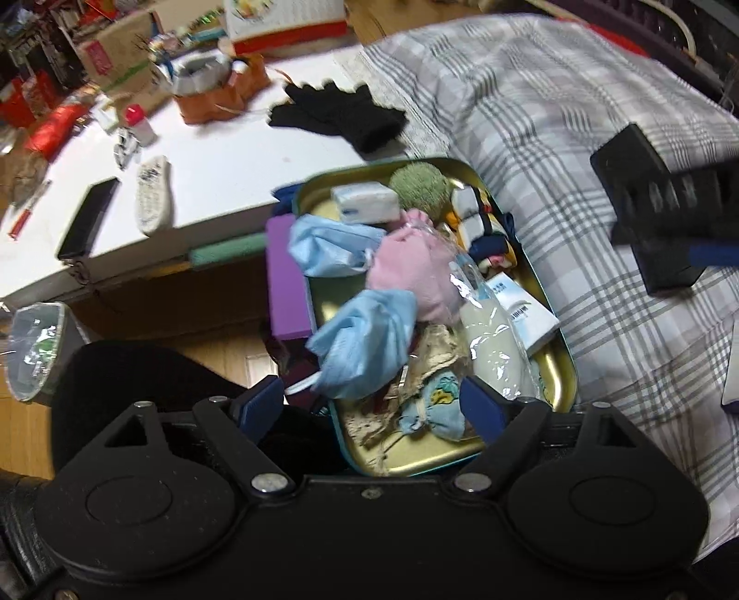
what depth is the spot at (573, 331) at
Use inches. Tell me briefly. Answer: The camera depth at the spot at (573, 331) is 10.1 inches.
Which sits closer to the camera, the spot at (280, 13) or the spot at (148, 302), in this frame? Answer in a sentence. Answer: Of the spot at (280, 13) and the spot at (148, 302), nearest the camera position is the spot at (280, 13).
Under 6.8 inches from the camera, the spot at (233, 206)? Yes or no? Answer: no
